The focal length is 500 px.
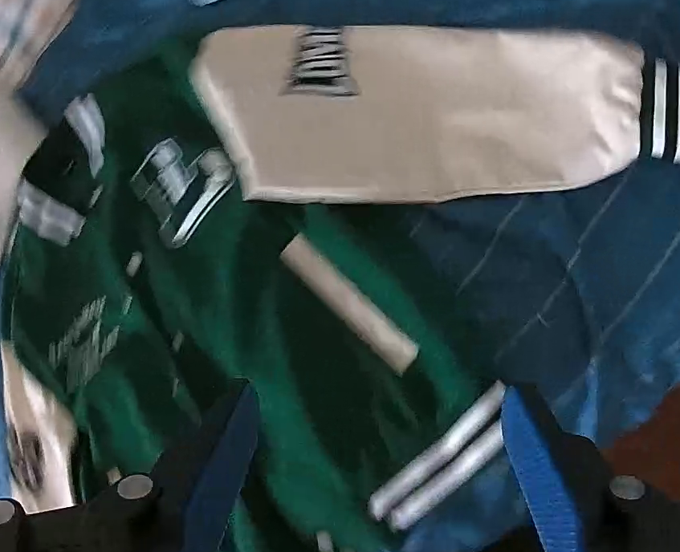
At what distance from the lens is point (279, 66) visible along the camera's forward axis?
448mm

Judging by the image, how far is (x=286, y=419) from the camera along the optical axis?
0.403 metres

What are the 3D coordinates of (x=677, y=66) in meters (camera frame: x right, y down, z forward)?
(0.279, -0.177, 0.318)

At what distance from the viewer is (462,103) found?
1.277 feet

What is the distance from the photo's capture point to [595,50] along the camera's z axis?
1.125ft

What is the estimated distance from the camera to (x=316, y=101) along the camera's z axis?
0.428m

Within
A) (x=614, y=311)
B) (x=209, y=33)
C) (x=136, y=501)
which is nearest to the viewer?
(x=136, y=501)

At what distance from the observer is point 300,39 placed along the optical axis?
1.493ft

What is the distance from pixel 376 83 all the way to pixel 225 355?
276 millimetres

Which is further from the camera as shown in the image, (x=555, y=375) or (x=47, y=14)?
(x=47, y=14)

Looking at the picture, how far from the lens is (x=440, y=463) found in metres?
0.364

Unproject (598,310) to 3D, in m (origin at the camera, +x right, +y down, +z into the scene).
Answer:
(0.195, 0.027, 0.340)

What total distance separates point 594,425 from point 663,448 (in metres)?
0.493

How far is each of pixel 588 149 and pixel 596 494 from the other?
328 millimetres

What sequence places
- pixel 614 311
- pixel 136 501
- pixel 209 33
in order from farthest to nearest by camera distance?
1. pixel 209 33
2. pixel 614 311
3. pixel 136 501

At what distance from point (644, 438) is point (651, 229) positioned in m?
0.538

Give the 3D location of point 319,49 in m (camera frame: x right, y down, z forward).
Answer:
(-0.023, -0.218, 0.444)

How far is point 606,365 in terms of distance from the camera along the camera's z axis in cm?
33.9

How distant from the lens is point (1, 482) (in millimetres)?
572

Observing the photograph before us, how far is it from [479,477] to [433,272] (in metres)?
0.167

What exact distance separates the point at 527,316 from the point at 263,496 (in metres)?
0.271

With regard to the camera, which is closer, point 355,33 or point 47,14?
point 355,33
